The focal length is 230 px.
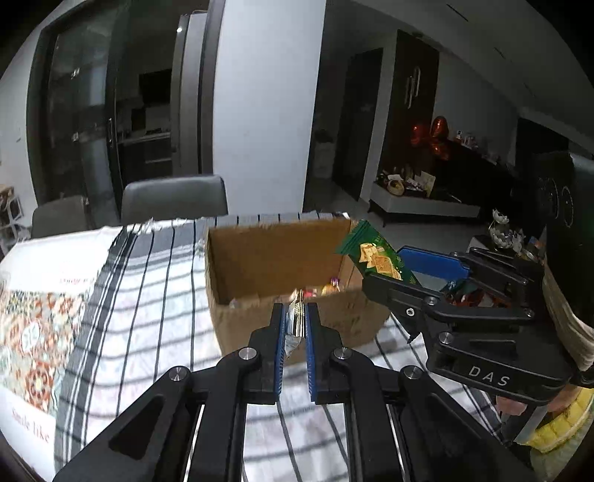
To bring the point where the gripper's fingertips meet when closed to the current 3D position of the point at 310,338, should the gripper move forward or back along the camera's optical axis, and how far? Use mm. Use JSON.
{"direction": "back", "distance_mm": 38}

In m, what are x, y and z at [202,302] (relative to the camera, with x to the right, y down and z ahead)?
(-0.166, 0.090, 0.382)

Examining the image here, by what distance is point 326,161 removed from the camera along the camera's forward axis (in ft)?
11.163

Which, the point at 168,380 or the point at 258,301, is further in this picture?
the point at 258,301

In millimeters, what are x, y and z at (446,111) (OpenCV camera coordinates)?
(1923, -1790, 2002)

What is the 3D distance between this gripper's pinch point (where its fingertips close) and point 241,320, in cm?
9.0

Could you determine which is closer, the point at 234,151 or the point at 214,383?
the point at 214,383

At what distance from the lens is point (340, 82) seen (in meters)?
2.737

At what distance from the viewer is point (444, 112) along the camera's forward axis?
2.011 meters

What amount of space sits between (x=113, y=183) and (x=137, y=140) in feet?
6.333

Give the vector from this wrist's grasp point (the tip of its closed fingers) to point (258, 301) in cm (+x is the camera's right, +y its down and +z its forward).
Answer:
(-6.3, 5.1, 26.3)

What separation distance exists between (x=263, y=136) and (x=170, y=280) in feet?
3.599

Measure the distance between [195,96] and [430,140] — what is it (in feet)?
7.880

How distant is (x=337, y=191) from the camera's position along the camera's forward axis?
3.125 meters

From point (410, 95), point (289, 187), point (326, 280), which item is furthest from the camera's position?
point (410, 95)

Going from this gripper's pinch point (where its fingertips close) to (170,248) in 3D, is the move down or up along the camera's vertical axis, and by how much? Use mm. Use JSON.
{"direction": "up", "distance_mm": 45}

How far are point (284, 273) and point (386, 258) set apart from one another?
24.9cm

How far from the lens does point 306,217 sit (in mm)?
692

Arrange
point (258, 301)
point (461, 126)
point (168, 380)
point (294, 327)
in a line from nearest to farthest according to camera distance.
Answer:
1. point (168, 380)
2. point (294, 327)
3. point (258, 301)
4. point (461, 126)

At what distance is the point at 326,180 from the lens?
3.501 m

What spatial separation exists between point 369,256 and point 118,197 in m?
1.737

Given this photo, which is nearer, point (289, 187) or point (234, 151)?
point (234, 151)

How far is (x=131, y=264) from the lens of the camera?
436mm

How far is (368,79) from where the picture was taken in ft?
7.109

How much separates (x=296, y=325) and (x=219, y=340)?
5.35 inches

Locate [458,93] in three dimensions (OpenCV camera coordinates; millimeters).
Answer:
(2156, -2097, 1850)

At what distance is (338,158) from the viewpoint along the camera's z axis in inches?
128.56
